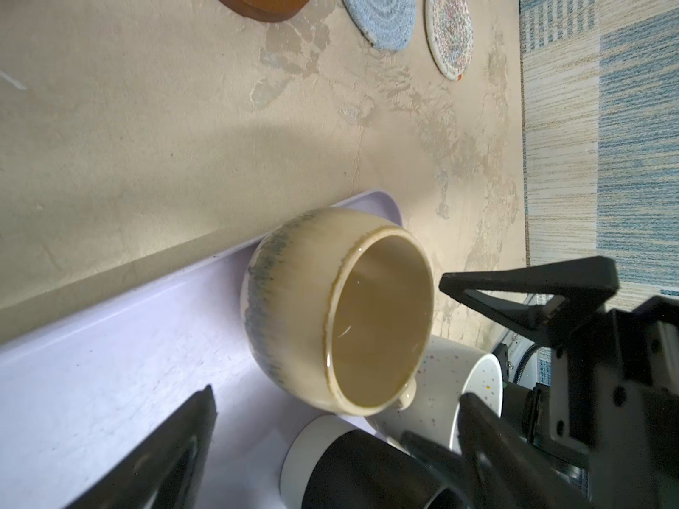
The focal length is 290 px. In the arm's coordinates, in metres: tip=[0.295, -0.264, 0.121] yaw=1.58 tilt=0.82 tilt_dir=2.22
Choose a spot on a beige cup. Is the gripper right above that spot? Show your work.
Beige cup: at (338, 278)
Where the gripper would land: (273, 371)
Error right in the picture ≈ 0.015 m
Error up in the picture ≈ 0.038 m
Picture right, in the arm's axes = (cos(yaw), sin(yaw)) = (cos(1.58), sin(1.58)) = (-0.009, 1.000)
Picture up, in the arm's axes = (-sin(yaw), cos(yaw)) = (-1.000, -0.009)
Move = error right · picture right + error up · picture up = 0.015 · (-0.009, 1.000) + 0.038 · (-1.000, -0.009) = (-0.038, 0.015) m
Target = tip + move = (0.295, -0.264) + (-0.038, 0.015) = (0.257, -0.249) m
Length of the move = √((-0.038)² + 0.015²) = 0.041 m
Lined up (within 0.02 m)? 0.041 ≥ 0.02, so no
